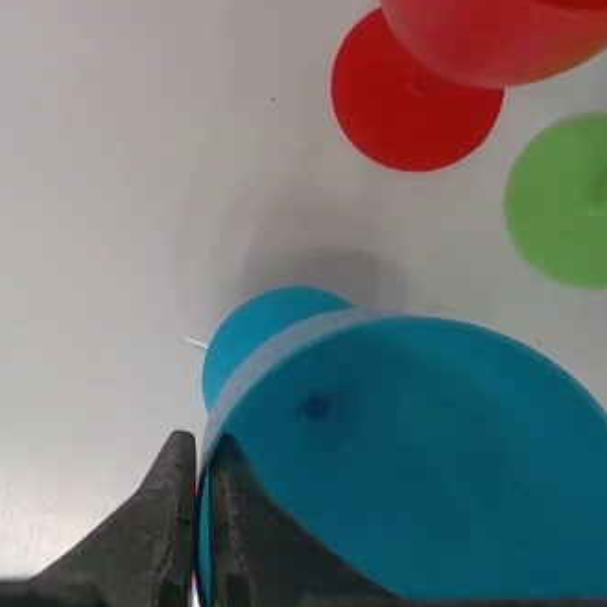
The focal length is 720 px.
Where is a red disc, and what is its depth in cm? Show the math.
Position in the image: (416, 122)
Endpoints: (336, 59), (473, 149)
Size in the image = √((473 − 336)² + (149 − 59)²) = 164 px
Real size ≈ 7.2 cm
Depth = focal length × real size ÷ size in the image = 720 × 7.2 ÷ 164 = 31.6 cm
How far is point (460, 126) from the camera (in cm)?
31.4
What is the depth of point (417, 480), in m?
0.169
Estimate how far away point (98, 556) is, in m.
0.085
